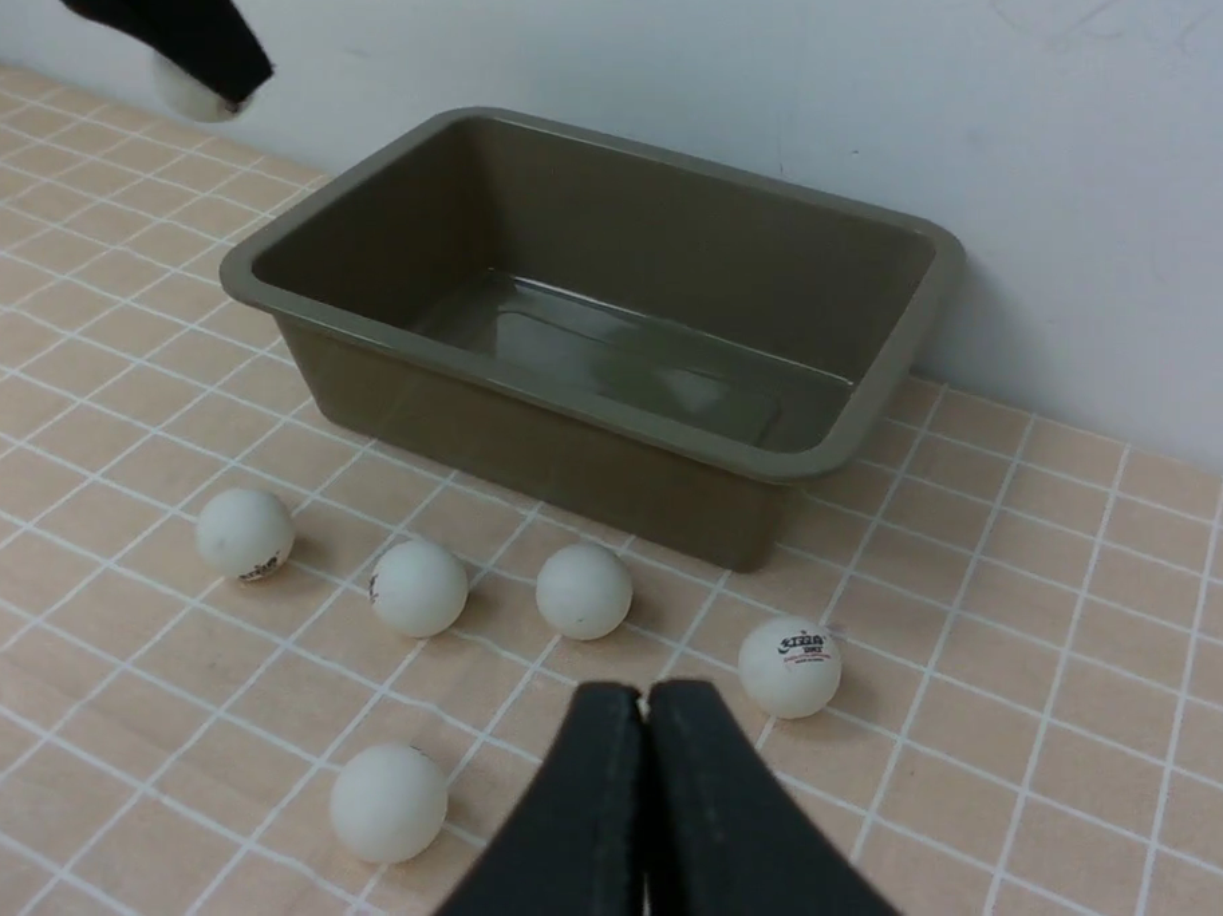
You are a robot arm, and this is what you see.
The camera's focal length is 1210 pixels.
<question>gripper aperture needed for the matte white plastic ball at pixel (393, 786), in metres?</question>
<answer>Looks like 0.039 m.</answer>
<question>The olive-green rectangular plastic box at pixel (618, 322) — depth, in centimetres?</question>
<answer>69.5 cm.</answer>
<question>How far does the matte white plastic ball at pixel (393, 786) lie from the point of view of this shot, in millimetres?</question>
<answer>Estimated at 411 mm.</answer>
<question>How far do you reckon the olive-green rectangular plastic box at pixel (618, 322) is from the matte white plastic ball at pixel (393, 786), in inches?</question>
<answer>It comes to 13.8 in.</answer>
